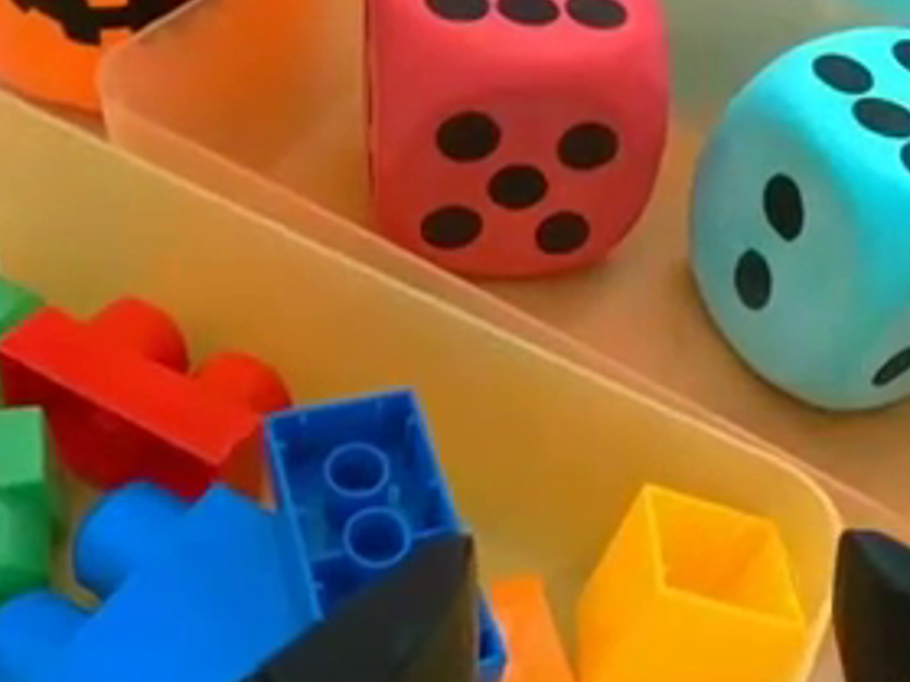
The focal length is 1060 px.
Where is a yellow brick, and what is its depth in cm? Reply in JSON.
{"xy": [689, 621], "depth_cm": 19.7}
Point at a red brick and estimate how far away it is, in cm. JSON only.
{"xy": [138, 386], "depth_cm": 24.3}
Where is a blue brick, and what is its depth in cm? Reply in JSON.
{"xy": [370, 510], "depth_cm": 21.0}
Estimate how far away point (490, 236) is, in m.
0.307
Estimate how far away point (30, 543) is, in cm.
22.5
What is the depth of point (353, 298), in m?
0.240
